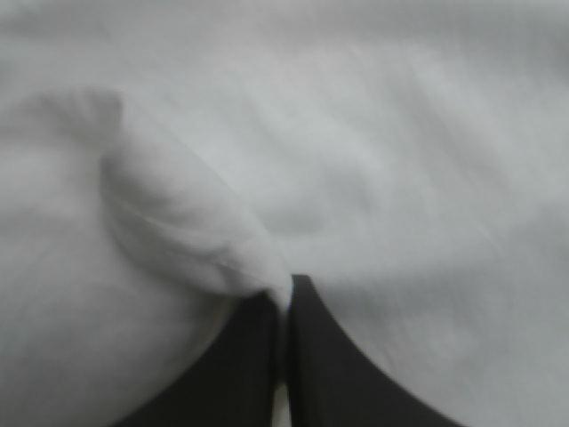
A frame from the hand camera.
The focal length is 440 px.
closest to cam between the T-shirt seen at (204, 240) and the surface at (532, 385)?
It's the T-shirt seen at (204, 240).

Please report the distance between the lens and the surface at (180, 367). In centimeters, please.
Maybe 11.5 centimeters.

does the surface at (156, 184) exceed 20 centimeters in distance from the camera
no

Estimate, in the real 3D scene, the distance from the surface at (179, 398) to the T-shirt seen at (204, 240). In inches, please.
Estimated: 2.1 inches.

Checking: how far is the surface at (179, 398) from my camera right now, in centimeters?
Close to 6.5 centimeters.

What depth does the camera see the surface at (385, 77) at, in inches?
4.9 inches from the camera.

